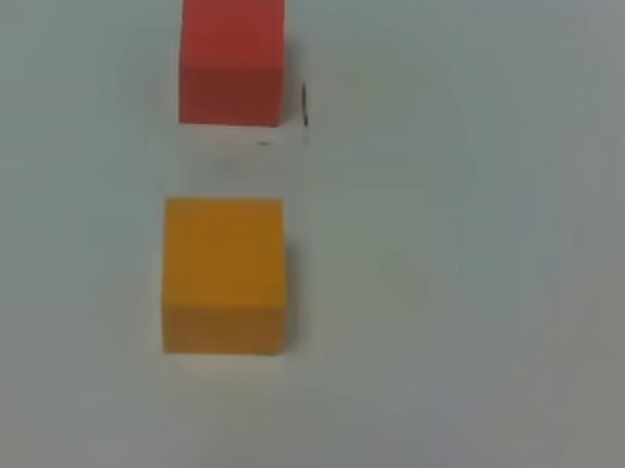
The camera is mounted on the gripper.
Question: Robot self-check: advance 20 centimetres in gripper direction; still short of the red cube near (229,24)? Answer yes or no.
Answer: Yes

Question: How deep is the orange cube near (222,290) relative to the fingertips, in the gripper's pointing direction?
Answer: ~20.3 centimetres

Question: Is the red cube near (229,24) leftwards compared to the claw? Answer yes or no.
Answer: No

